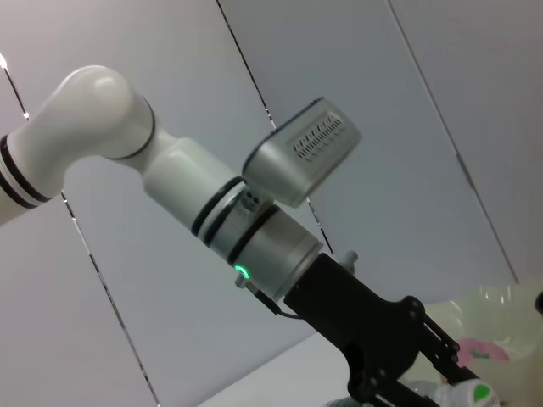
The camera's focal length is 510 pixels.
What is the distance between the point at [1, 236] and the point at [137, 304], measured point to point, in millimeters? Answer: I'd say 231 millimeters.
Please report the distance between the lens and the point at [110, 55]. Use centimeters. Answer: 89.6 centimeters or so.
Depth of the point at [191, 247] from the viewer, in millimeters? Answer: Roughly 898 millimeters.
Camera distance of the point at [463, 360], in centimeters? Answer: Roughly 46.9 centimeters.
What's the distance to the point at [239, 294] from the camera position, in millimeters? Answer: Around 919 millimeters.
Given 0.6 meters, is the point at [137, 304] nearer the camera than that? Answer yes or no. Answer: No.
